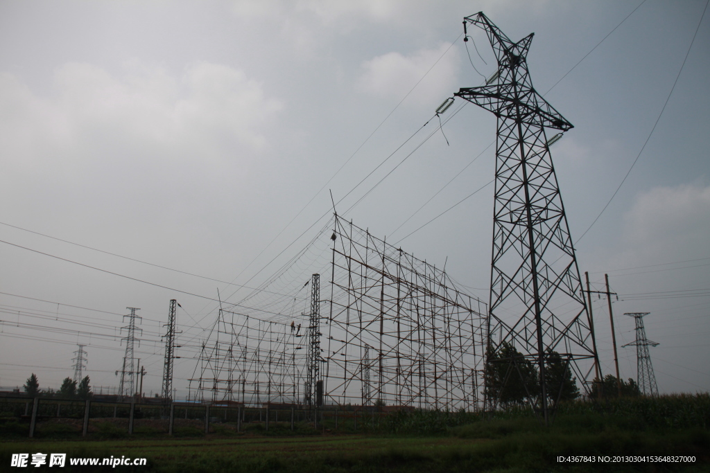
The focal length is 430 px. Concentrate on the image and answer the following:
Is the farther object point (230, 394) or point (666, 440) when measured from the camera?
point (230, 394)

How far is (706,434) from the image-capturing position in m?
13.4

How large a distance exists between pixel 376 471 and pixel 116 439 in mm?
11426

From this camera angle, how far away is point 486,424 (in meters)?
16.6

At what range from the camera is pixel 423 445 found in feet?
48.3

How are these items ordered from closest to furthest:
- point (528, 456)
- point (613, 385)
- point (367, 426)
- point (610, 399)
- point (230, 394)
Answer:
point (528, 456)
point (610, 399)
point (367, 426)
point (230, 394)
point (613, 385)

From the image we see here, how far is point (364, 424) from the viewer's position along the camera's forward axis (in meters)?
23.8

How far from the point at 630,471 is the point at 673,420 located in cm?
618

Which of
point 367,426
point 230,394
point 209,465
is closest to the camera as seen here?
point 209,465

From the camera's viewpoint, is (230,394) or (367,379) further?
(230,394)

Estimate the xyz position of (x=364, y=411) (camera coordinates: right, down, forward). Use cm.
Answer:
(53, 988, 2430)

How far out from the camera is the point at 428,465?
12.0 meters

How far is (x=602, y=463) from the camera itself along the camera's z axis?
11.9m

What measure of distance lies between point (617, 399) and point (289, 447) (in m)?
14.8

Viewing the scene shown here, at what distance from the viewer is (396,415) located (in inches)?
938

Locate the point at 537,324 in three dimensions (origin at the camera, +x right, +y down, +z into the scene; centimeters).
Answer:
(634, 307, 1504)

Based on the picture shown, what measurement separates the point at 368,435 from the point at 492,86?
694 inches

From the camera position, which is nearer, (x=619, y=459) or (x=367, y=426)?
(x=619, y=459)

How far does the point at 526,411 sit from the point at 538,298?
5.47 m

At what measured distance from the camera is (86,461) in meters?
9.26

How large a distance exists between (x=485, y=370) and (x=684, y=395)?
27.1ft

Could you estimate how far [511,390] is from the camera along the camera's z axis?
1331 inches

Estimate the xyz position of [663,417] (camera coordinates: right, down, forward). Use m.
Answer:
(11.63, 6.85, 16.28)
